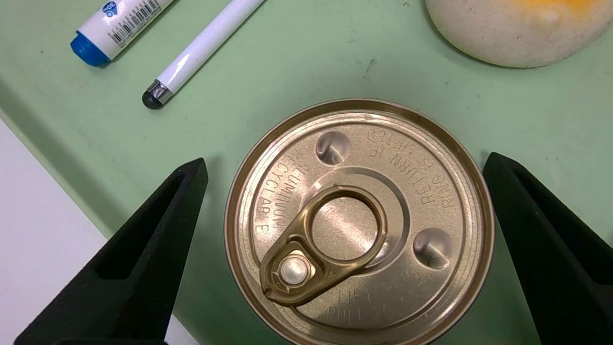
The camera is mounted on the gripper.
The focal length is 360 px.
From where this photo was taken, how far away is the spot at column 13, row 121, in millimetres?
Somewhere near 140 mm.

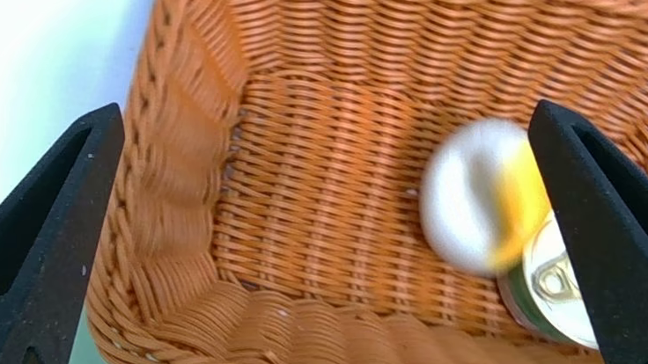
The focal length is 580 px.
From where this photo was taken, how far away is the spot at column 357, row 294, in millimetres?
Somewhere near 289 mm.

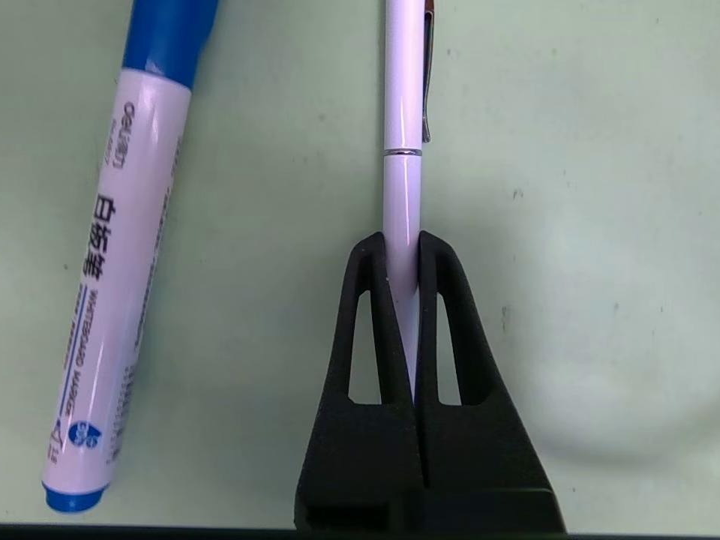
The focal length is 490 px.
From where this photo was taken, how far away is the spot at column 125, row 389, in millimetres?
Somewhere near 112 mm.

